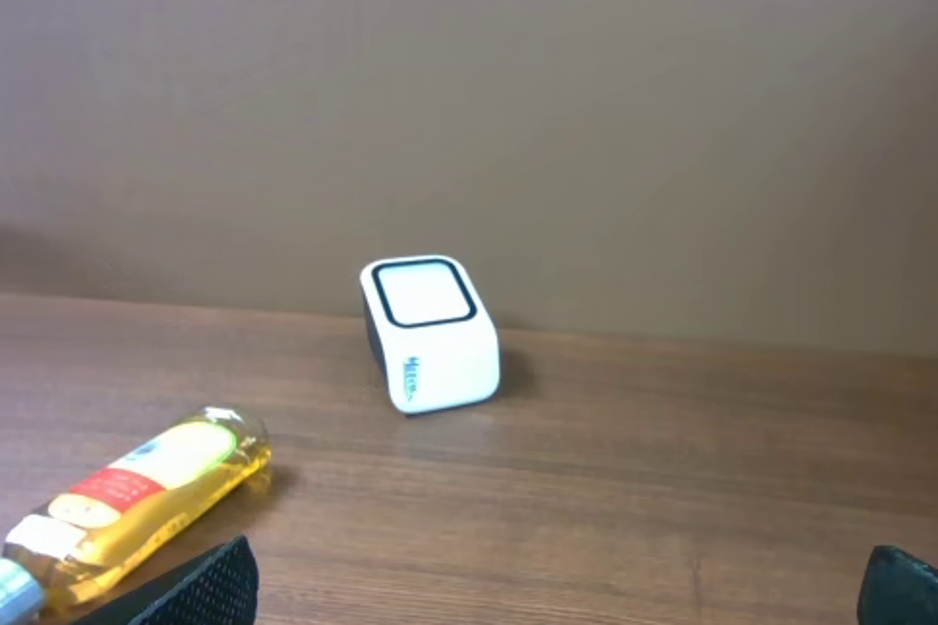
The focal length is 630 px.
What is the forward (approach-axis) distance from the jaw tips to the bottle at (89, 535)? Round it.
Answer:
Roughly 0.16 m.
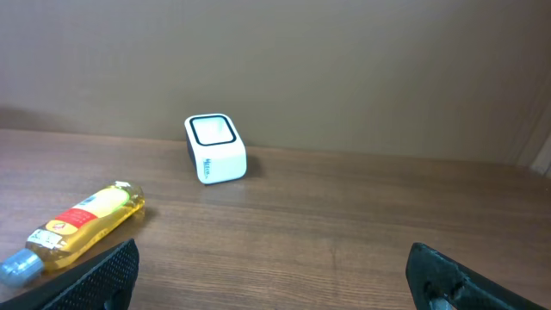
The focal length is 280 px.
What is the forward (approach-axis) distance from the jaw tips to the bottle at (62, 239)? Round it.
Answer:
Roughly 0.16 m.
